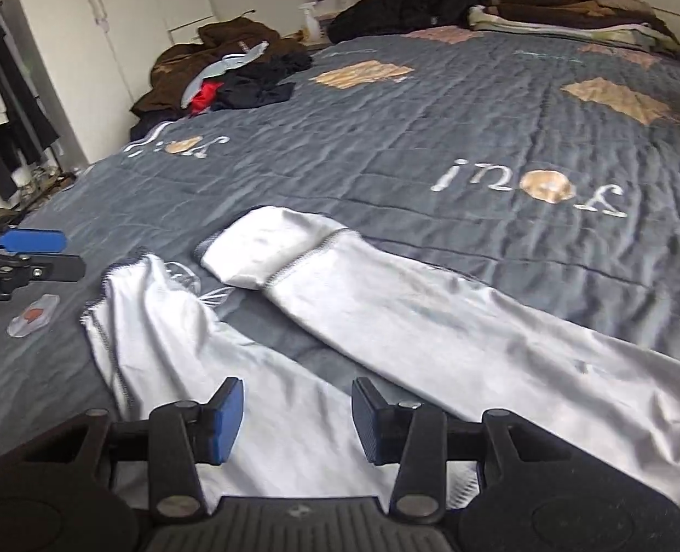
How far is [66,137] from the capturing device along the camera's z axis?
1655mm

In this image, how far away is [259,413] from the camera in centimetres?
23.2

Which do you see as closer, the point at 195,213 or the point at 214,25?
the point at 195,213

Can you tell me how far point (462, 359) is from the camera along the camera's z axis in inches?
9.16

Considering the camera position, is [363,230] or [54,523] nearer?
[54,523]

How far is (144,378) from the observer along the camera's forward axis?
265 mm

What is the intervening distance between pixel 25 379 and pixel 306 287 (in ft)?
0.910

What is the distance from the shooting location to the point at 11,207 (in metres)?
1.623

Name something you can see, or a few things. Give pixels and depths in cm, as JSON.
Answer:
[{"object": "silver leggings", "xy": [439, 316], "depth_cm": 25.8}, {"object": "gray bed cover", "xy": [411, 141], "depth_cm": 49.0}]

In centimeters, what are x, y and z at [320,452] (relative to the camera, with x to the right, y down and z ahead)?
(-0.9, 9.5, 20.6)

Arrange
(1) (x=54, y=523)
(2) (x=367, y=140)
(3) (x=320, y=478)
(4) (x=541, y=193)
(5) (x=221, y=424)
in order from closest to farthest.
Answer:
(1) (x=54, y=523) < (5) (x=221, y=424) < (3) (x=320, y=478) < (4) (x=541, y=193) < (2) (x=367, y=140)

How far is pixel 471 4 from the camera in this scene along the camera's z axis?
3.506ft

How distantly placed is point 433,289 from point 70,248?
0.454 meters

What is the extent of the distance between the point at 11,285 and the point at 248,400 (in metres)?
0.167

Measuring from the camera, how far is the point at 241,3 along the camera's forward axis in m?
2.002

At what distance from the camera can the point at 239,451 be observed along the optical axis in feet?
0.691

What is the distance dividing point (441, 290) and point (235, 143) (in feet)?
1.467

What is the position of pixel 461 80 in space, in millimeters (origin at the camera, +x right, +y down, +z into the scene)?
(234, -363, 678)
